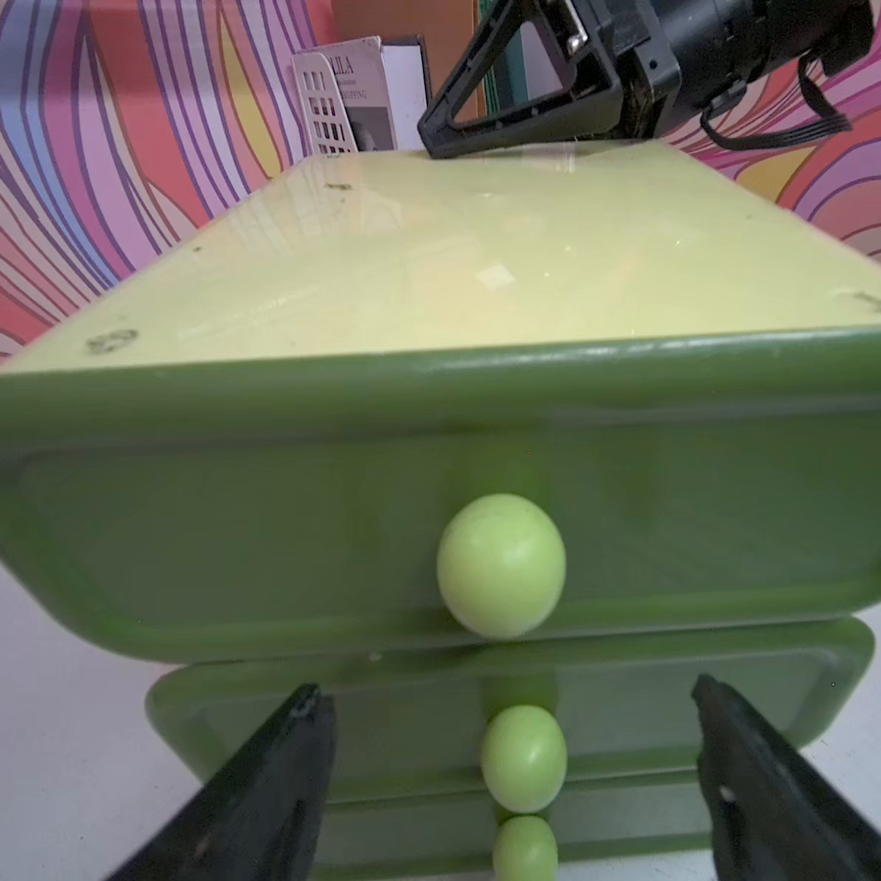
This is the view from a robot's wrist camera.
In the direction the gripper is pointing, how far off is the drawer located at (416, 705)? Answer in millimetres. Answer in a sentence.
The along-axis distance from the fingertips to the drawer located at (416, 705) works out to 23 millimetres.
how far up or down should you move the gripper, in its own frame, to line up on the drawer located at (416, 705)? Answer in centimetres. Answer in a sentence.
The TCP, moving up or down in the gripper's frame to center on the drawer located at (416, 705), needs to go 3.0 centimetres down.
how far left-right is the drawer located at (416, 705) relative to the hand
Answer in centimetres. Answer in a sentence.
With respect to the gripper tips, the lateral displacement of the drawer located at (416, 705) is 2.4 centimetres left.
